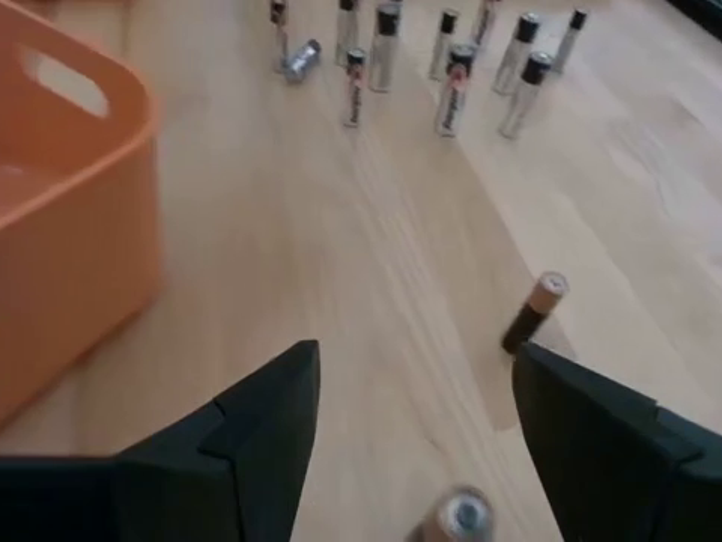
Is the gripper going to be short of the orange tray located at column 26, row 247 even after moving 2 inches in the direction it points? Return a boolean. False
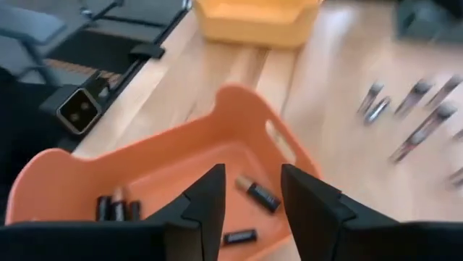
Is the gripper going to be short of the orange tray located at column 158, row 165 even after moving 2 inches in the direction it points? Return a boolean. True
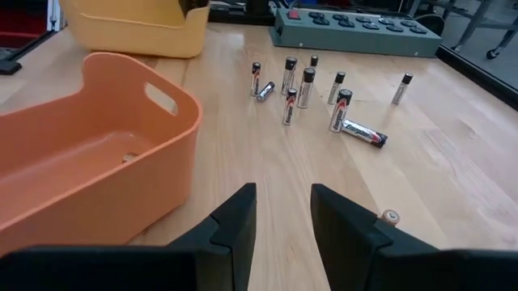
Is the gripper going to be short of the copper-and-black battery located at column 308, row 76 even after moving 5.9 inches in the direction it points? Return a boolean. True
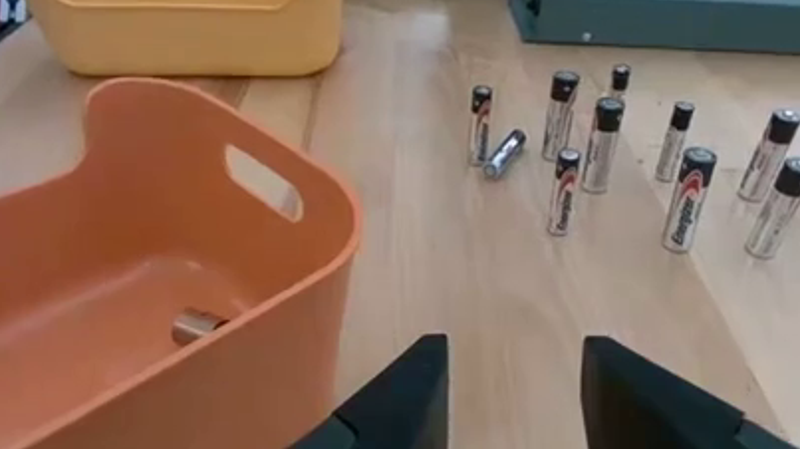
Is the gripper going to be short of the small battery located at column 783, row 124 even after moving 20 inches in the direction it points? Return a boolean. False
